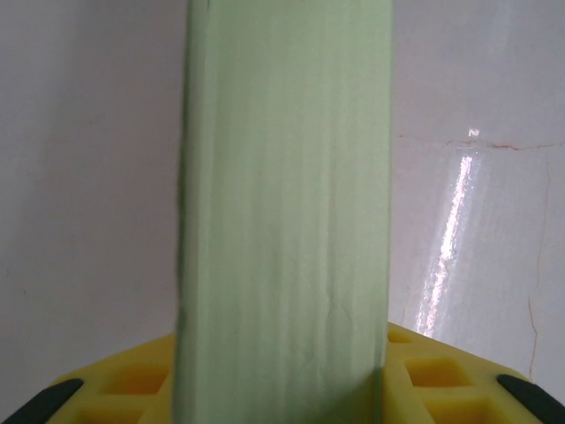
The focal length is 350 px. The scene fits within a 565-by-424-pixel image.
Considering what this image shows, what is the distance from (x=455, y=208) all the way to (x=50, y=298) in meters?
0.202

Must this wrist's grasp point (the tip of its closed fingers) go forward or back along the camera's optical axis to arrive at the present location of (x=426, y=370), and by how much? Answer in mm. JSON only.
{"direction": "back", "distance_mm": 23}

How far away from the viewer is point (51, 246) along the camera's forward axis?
0.543 ft

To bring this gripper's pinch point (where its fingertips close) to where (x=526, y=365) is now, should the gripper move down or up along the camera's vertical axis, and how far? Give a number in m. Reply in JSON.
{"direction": "down", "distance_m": 0.041}

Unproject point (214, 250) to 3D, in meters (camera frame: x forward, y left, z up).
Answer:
(0.051, 0.010, -0.006)

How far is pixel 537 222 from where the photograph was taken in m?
0.174

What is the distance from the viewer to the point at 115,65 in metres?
0.173

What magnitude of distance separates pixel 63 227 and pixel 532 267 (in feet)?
0.763

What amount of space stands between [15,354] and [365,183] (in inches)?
7.48

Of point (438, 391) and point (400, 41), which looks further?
point (400, 41)

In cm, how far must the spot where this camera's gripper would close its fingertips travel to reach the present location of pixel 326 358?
4.2

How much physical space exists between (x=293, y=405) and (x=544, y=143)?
19.3 centimetres

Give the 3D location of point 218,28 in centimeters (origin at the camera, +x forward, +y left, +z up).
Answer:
(5.3, 1.0, 2.8)

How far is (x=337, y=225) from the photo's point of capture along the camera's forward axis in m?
0.051

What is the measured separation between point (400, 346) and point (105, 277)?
14.3cm

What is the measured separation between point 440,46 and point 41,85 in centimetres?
20.4

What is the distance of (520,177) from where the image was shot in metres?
0.175

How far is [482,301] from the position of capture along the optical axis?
17.0 cm

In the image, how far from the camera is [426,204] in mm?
173

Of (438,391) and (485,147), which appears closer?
(438,391)

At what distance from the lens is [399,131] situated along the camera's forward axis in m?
0.175

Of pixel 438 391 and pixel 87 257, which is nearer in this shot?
pixel 438 391

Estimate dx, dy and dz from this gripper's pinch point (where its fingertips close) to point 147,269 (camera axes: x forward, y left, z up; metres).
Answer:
(0.073, 0.066, 0.007)

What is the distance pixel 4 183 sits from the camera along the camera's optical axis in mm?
167

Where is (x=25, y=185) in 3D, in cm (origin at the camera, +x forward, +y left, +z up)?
(16.7, 12.6, 1.2)
